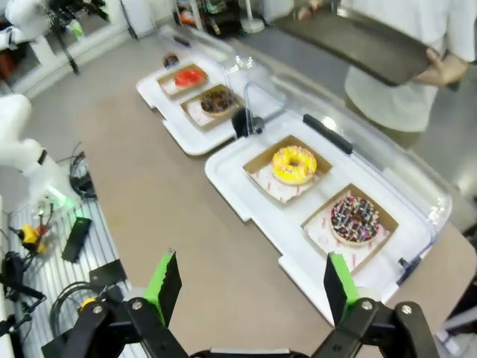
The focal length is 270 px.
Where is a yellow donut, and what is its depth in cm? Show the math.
Position in the image: (294, 164)
Edge pixels: (272, 165), (316, 165)
Apparent size = 316 − 272 = 44 px
Physical size ≈ 9.1 cm
Depth = focal length × physical size / apparent size = 270 × 9.1 / 44 = 55.8 cm
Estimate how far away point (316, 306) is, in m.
0.391
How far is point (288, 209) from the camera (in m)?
0.522
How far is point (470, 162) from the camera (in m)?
1.475
